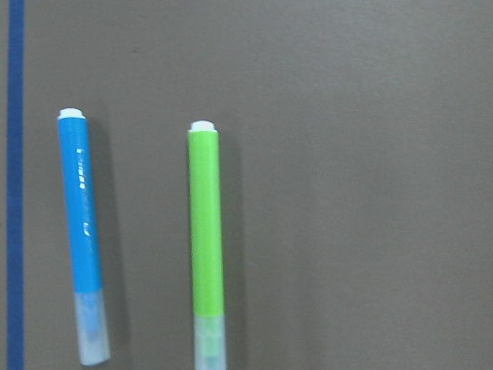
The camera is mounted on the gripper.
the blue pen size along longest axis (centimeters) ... 14
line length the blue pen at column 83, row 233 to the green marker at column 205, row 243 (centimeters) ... 7
